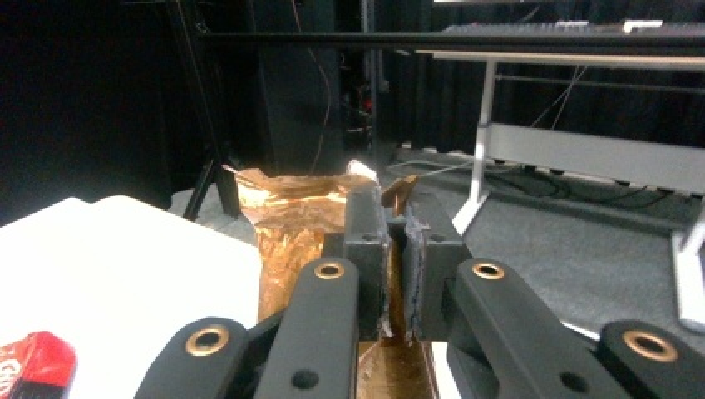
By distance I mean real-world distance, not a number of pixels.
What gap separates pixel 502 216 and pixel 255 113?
113.5cm

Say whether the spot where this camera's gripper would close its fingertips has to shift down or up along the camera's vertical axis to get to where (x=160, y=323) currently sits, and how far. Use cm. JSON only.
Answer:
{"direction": "down", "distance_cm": 11.3}

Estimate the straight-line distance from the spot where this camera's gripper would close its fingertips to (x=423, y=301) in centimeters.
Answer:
3.5

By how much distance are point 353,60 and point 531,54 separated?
1.155m

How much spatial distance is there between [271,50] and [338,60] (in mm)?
277

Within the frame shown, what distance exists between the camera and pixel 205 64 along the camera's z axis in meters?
1.364

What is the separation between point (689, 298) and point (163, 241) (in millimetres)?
1441

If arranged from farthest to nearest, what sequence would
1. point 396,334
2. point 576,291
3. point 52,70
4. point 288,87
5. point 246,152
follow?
point 246,152, point 288,87, point 576,291, point 52,70, point 396,334

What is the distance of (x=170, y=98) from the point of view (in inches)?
54.55

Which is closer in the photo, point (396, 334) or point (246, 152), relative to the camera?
point (396, 334)

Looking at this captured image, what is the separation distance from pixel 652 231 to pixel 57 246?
1872mm

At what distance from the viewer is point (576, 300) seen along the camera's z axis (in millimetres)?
1165

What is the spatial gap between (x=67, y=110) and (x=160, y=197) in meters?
0.460

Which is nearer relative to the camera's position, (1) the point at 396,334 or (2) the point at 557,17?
(1) the point at 396,334

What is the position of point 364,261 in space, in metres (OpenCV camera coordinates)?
(0.003, 0.014, 0.080)

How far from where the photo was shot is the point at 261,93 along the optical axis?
1.361m

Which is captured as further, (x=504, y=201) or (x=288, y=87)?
(x=504, y=201)

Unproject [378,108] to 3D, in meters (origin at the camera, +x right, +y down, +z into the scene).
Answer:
(0.114, -0.380, 1.503)

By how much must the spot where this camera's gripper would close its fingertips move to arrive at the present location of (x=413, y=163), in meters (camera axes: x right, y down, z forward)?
(0.344, -0.215, 1.935)

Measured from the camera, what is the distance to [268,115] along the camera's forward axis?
1.407 metres

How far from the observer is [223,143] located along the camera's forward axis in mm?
1537

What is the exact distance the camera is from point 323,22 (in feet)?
4.401

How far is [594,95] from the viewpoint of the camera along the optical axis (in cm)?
148.1

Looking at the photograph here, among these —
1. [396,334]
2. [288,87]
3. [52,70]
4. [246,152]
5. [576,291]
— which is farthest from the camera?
[246,152]

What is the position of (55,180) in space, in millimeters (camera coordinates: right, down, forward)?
(-917, -62, 1111)

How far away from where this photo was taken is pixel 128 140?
1.290 metres

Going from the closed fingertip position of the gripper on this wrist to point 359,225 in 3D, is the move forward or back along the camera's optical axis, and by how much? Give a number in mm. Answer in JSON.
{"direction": "back", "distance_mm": 25}
